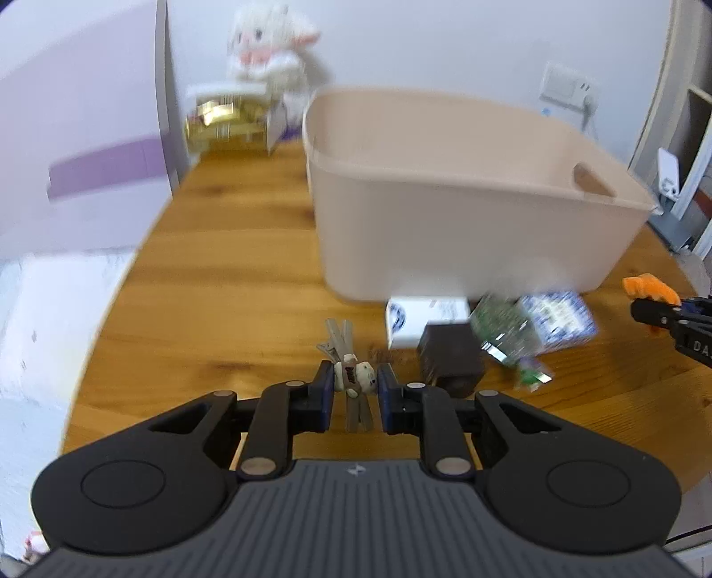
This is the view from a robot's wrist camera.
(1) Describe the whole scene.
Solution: A wooden table stands against a pale wall, with a large beige bin on it and several small items, including a dark block and a blue-and-white packet, in front of the bin. A white plush toy and a shiny gold item sit at the back left, and a black gripper reaches in from the bottom. Part of another black device with an orange piece is visible at the right edge.
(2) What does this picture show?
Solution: A black robotic gripper is held over a wooden table with a large pale bin, a few small objects and a white plush toy on it.
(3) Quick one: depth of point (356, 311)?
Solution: roughly 25.2cm
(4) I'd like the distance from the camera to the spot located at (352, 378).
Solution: roughly 14.4cm
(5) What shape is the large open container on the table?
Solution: It is roughly rectangular with rounded corners.
